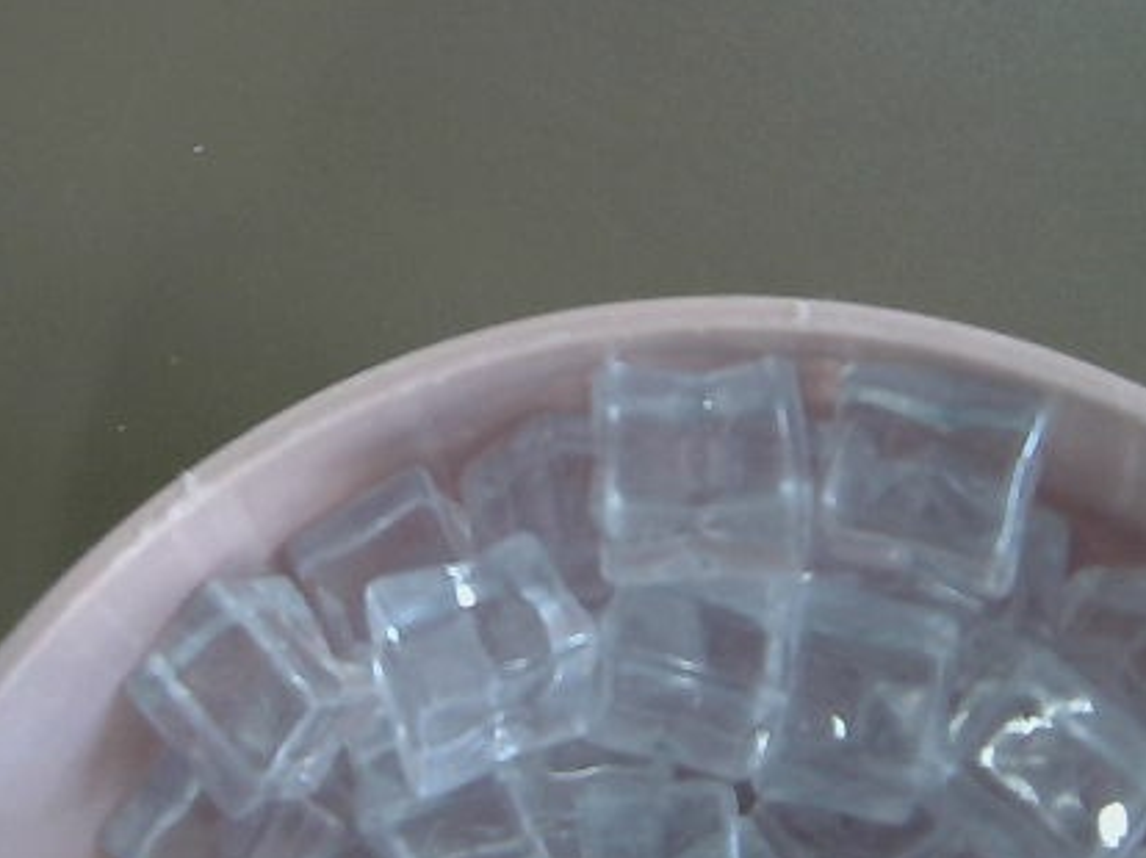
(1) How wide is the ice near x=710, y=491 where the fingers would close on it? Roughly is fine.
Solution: The real width of the ice near x=710, y=491 is roughly 1 in.
